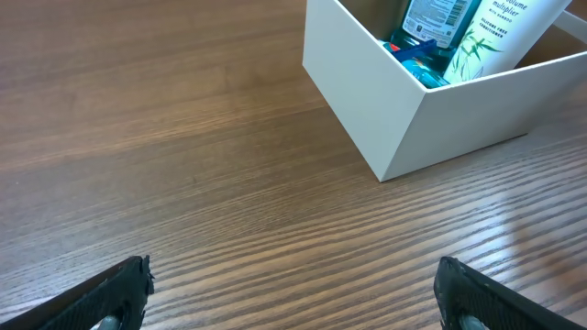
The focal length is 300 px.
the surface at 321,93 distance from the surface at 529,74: 18.5 cm.
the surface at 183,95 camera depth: 32.5 cm.
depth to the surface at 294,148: 28.5 cm.
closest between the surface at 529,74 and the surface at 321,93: The surface at 529,74.
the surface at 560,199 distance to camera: 26.1 cm.
